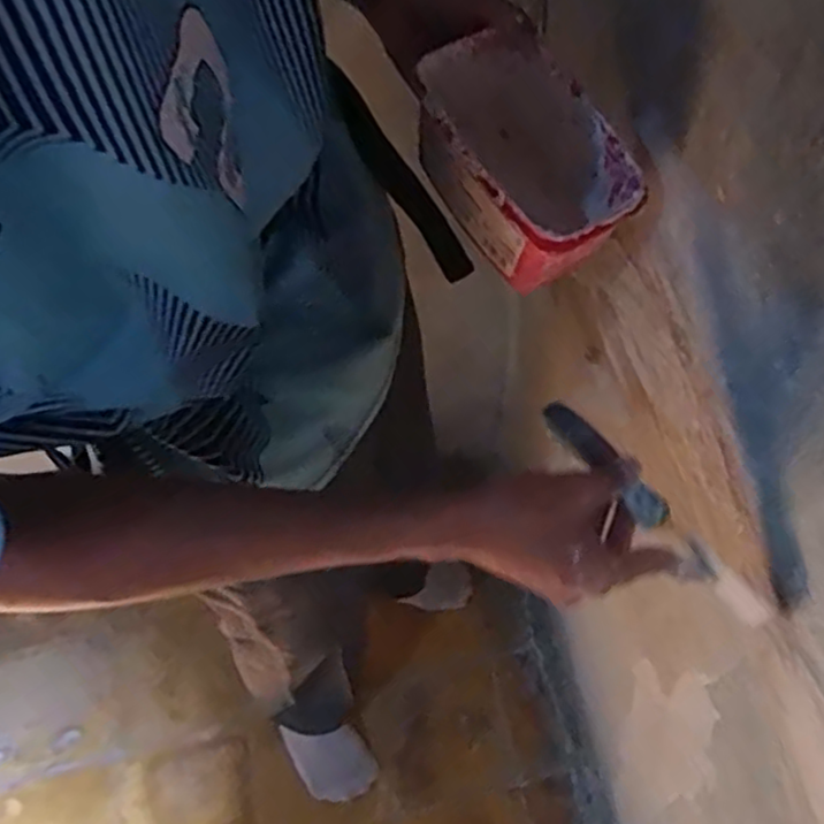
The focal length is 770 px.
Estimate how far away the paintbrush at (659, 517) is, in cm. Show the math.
Opposite edges: (543, 408), (763, 625)
Real span across the view ≈ 20.0 cm
Apparent span = √((763 - 543)² + (625 - 408)²) = 309 px
Depth = focal length × real span / apparent span = 770 × 20.0 / 309 = 49.8 cm
